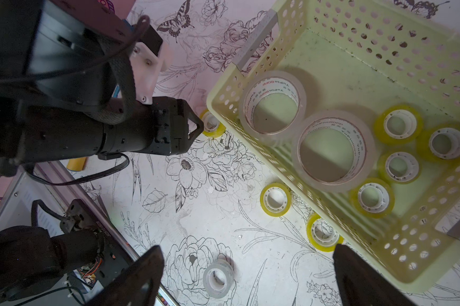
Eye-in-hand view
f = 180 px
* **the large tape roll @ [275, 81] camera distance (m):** 0.266
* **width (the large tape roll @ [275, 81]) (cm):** 9.1
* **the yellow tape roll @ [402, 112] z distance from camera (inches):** 9.2
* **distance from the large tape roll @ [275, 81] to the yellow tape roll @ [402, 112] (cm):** 17.3
